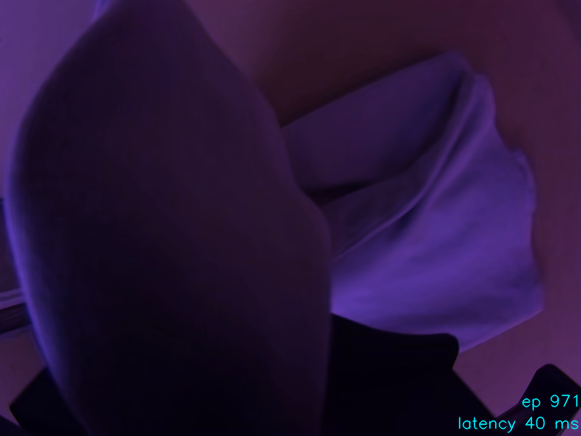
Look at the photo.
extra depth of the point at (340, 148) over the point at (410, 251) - 0.031 m
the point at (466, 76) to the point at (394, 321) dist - 0.183 m
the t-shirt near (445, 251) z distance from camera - 0.170 m
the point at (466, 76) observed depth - 0.159 m
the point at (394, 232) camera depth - 0.151 m
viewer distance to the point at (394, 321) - 0.165 m
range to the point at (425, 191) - 0.163 m
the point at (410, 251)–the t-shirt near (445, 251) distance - 0.036 m
